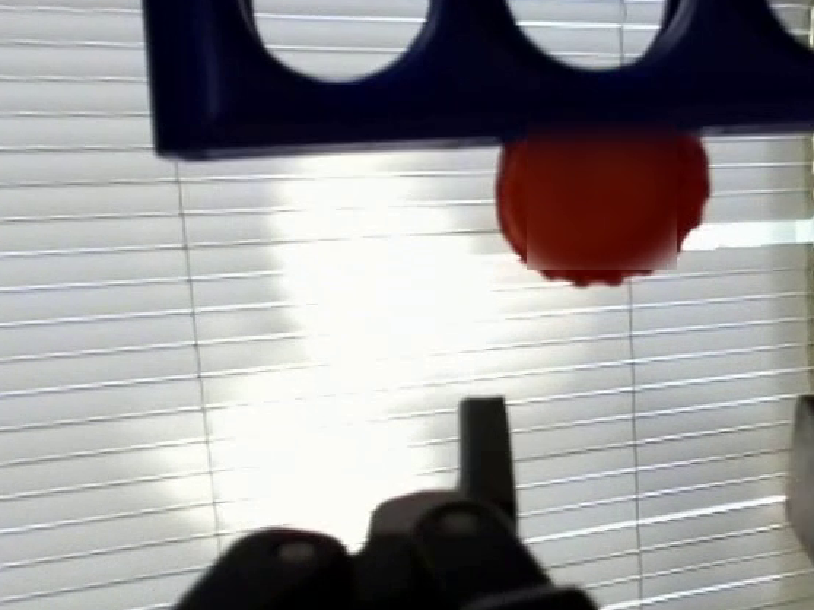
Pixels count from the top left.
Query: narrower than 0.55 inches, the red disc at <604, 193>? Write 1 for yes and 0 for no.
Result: 0
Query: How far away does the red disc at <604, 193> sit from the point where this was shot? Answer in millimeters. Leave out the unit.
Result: 148
